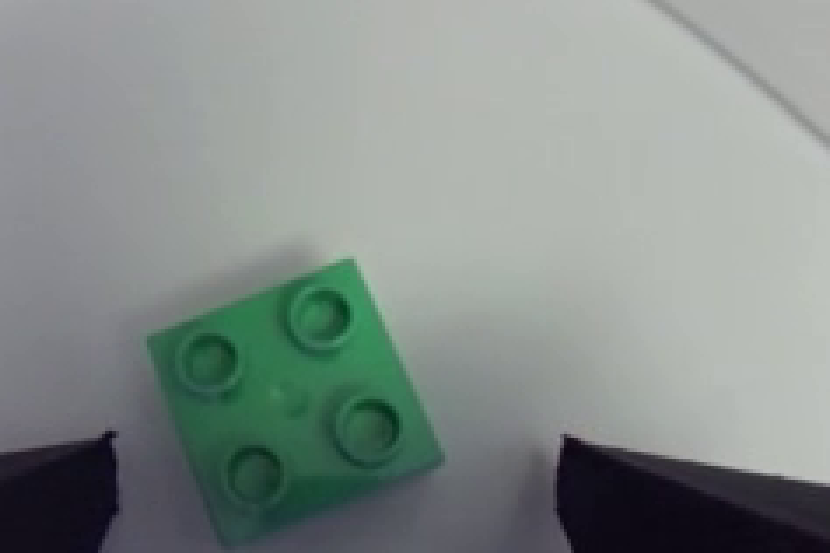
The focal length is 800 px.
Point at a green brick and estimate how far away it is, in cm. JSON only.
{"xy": [292, 393], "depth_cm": 10.4}
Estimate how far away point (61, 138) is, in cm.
14.0
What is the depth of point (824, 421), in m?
0.121
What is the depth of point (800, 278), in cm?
13.0
